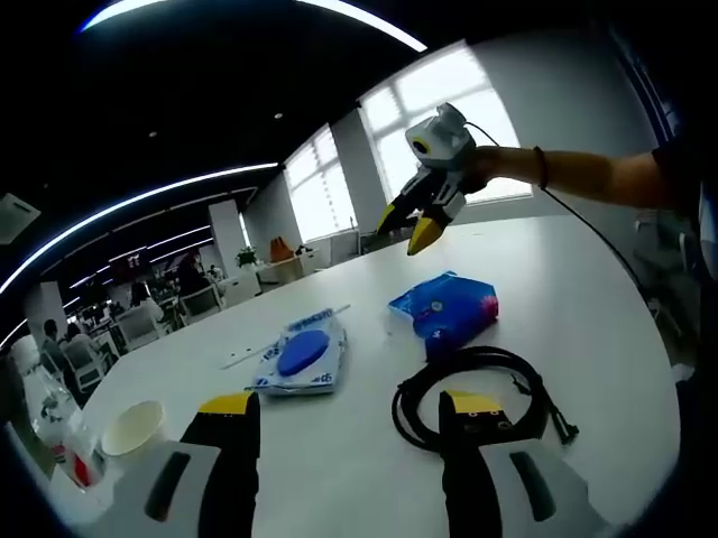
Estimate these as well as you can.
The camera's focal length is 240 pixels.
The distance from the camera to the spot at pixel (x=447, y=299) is 27.7 centimetres.
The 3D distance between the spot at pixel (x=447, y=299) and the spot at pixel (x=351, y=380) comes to 14.8 centimetres.
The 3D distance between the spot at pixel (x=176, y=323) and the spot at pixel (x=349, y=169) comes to 305.4 centimetres.
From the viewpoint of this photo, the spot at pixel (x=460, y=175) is 25.3 centimetres away.
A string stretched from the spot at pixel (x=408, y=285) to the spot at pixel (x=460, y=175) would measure 32.1 centimetres.
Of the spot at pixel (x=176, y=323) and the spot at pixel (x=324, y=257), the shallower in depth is the spot at pixel (x=176, y=323).
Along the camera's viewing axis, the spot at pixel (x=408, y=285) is 54.3 centimetres out.
